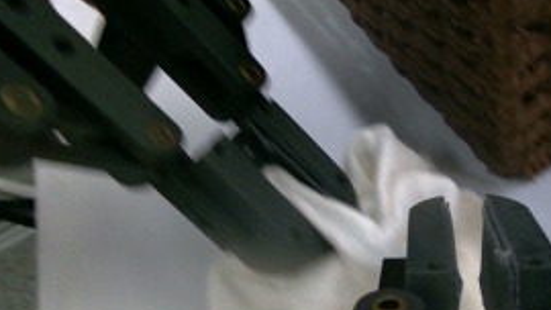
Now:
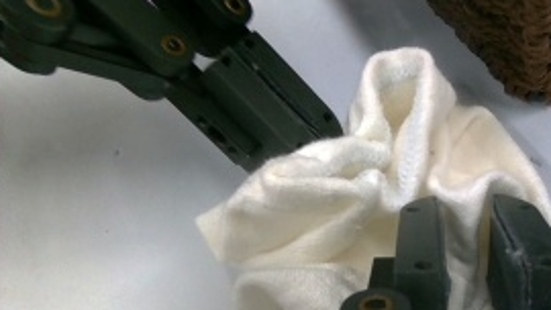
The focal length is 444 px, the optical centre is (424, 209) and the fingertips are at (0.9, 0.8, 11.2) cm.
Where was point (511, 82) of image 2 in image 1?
[492, 164]
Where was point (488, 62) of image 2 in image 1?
[473, 148]
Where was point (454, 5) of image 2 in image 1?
[441, 98]
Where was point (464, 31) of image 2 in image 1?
[451, 121]
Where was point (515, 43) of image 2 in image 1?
[493, 135]
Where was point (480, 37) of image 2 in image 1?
[464, 127]
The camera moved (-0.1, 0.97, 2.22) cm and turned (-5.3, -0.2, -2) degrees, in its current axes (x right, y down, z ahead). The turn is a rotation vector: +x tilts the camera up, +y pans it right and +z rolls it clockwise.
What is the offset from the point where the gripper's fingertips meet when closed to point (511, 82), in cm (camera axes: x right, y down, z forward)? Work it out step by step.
Match in image 1: (492, 164)
Lens distortion: small
Corrected for the turn = (492, 164) rotated by (5.3, 0.2, 2) degrees = (497, 124)
Shift in y = 124 - 82 = 42 px
Pixels from centre = 124 - 209 = -85 px
Depth = (focal length * move down - pixels from centre * move ahead) / shift = (444 * 0.97 - (-85) * 2.22) / 42 = (430.68 - (-188.7)) / 42 = 619.38 / 42 = 14.7 cm
Right of the camera = (x - centre x) * depth / focal length = (511 - 424) * 14.7 / 444 = 2.9 cm
Down from the camera = (y - centre y) * depth / focal length = (82 - 209) * 14.7 / 444 = -4.2 cm
From the fingertips = (right, down, depth) - fingertips = (2.9, -4.2, 14.7) - (0.9, 0.8, 11.2) = (2.0, -5.0, 3.5) cm
Between the fingers? no
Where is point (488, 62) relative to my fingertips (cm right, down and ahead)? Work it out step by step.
Match in image 1: (473, 148)
Lens distortion: small
Corrected for the turn = (473, 148) rotated by (5.3, 0.2, 2) degrees = (478, 107)
Shift in y = 107 - 62 = 45 px
Pixels from centre = 107 - 209 = -102 px
Depth = (focal length * move down - pixels from centre * move ahead) / shift = (444 * 0.97 - (-102) * 2.22) / 45 = (430.68 - (-226.44)) / 45 = 657.12 / 45 = 14.6 cm
Right of the camera = (x - centre x) * depth / focal length = (488 - 424) * 14.6 / 444 = 2.1 cm
Down from the camera = (y - centre y) * depth / focal length = (62 - 209) * 14.6 / 444 = -4.8 cm
From the fingertips = (right, down, depth) - fingertips = (2.1, -4.8, 14.6) - (0.9, 0.8, 11.2) = (1.2, -5.6, 3.4) cm
Between the fingers? no
